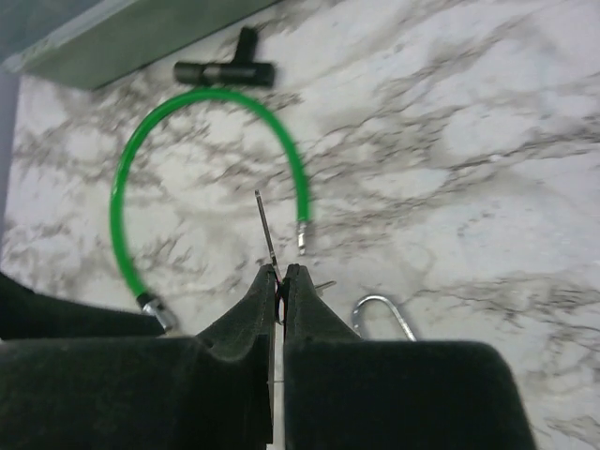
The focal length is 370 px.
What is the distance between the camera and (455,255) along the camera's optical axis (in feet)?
0.98

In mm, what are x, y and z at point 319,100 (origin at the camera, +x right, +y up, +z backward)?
(16, 127, -367)

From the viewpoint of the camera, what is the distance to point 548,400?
0.26 metres

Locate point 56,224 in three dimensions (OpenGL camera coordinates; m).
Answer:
(-0.369, 0.005, -0.545)

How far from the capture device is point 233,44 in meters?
0.42

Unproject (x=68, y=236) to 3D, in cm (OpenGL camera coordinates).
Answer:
(-34.0, -1.3, -52.8)

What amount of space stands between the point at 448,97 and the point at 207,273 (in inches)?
11.78

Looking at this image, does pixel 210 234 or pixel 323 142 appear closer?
pixel 323 142

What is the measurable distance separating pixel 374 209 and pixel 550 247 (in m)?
0.14

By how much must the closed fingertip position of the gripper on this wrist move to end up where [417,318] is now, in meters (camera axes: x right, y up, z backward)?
(0.103, -0.057, -0.160)

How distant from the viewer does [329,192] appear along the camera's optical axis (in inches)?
13.92

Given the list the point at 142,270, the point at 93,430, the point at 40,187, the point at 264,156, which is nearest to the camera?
the point at 93,430

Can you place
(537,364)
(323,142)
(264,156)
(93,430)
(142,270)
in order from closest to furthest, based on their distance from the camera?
(93,430) < (537,364) < (323,142) < (264,156) < (142,270)

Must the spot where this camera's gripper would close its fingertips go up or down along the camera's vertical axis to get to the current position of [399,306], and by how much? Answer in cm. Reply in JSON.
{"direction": "down", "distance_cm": 4.8}

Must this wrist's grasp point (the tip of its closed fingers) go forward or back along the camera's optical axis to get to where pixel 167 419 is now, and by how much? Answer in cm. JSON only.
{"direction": "back", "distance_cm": 11.6}

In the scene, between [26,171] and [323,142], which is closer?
[323,142]

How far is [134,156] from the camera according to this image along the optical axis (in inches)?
18.88

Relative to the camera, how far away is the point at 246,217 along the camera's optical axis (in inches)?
15.49

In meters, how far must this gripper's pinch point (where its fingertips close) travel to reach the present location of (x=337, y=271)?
0.20

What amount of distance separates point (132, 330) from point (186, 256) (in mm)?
206

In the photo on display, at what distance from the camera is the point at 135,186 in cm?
47.4

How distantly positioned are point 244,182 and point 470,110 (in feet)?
0.75

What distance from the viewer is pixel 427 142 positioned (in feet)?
1.04

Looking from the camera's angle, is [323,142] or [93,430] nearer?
[93,430]

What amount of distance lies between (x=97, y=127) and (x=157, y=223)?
190 millimetres

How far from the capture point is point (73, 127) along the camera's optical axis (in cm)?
54.5

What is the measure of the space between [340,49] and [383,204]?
16.3cm
